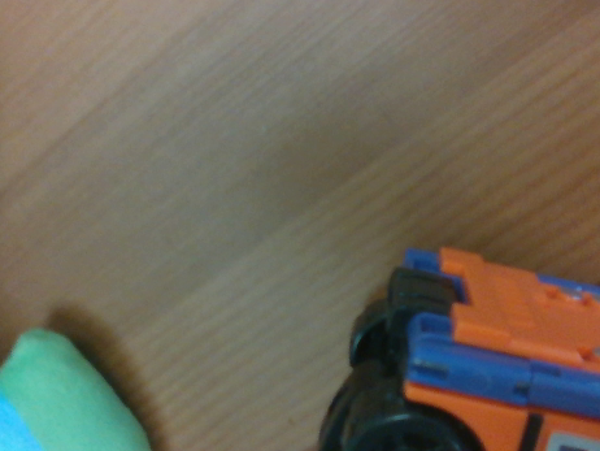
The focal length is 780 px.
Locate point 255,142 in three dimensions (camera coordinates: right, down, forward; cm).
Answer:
(-1.0, -2.0, 18.4)

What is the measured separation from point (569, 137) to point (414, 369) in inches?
2.93

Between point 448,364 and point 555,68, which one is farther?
point 555,68

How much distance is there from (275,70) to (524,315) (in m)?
0.078

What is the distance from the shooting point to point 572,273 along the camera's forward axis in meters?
0.177

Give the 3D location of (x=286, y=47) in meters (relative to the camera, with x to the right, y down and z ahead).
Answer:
(-0.003, -0.040, 0.178)

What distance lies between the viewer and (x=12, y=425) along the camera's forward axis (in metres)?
0.179

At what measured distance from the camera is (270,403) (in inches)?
7.77

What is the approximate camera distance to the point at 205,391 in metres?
0.200

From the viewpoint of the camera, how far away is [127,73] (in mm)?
185

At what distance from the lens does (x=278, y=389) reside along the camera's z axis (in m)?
0.196

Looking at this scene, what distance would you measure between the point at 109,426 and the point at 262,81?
0.295ft

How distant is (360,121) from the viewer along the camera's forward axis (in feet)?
0.585

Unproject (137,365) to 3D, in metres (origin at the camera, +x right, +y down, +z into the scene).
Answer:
(-0.042, 0.036, 0.202)

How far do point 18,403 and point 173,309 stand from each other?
0.041 m

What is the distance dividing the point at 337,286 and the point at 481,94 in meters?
0.055

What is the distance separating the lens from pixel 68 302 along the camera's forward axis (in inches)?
7.93

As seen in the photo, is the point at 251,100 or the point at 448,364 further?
the point at 251,100

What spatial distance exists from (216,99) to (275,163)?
2.0 centimetres

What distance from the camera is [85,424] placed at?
0.606 feet

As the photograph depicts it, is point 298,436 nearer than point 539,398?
No
